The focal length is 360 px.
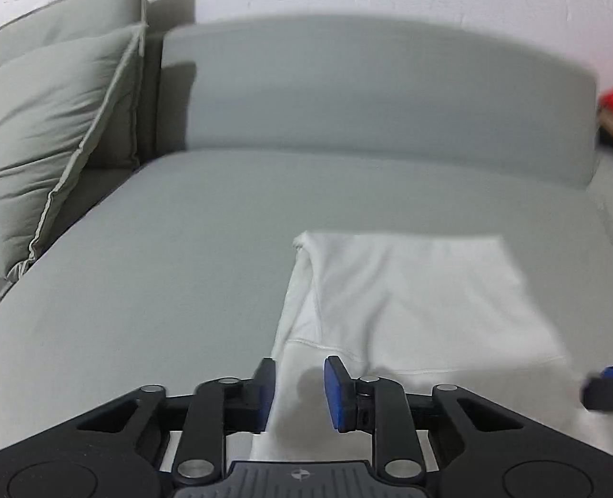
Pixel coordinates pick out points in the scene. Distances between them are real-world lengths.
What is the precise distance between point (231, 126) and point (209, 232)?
302 millimetres

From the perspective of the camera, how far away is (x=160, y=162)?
1.856 ft

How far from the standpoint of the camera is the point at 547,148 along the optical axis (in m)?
0.497

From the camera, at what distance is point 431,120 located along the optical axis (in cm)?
53.3

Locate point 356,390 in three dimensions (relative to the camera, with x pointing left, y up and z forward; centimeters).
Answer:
(-1.6, -4.4, 10.4)

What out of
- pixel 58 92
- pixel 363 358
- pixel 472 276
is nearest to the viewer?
pixel 363 358

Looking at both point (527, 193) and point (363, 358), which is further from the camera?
point (527, 193)

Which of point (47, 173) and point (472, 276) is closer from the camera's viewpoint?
point (472, 276)

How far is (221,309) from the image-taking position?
0.913ft

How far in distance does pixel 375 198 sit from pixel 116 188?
0.406 metres

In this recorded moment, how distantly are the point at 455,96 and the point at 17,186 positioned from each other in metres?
0.682

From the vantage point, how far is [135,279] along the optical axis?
31.5 cm

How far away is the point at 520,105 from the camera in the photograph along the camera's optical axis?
0.491 metres

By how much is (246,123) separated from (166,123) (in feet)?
0.556

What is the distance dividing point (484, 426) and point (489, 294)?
9.59 inches

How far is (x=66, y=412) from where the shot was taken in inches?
7.40

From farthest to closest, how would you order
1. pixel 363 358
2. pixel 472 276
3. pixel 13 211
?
pixel 13 211
pixel 472 276
pixel 363 358

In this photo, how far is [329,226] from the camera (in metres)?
0.377

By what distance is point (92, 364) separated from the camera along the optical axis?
8.91 inches

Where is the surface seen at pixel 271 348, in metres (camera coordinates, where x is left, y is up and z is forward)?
(0.024, -0.069, 0.239)

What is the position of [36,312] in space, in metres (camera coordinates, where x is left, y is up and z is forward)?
(0.272, -0.058, 0.276)

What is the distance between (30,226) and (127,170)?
24.8cm

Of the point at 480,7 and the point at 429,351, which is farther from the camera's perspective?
the point at 480,7
